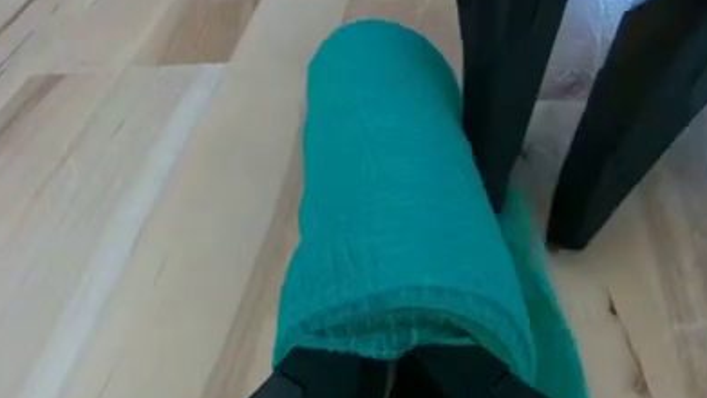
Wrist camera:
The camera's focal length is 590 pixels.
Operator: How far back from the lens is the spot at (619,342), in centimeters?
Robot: 12.5
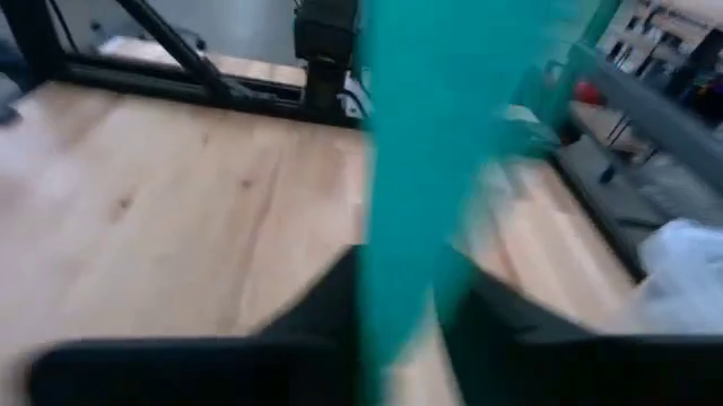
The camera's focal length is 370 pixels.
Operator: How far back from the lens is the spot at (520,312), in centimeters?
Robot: 6.4
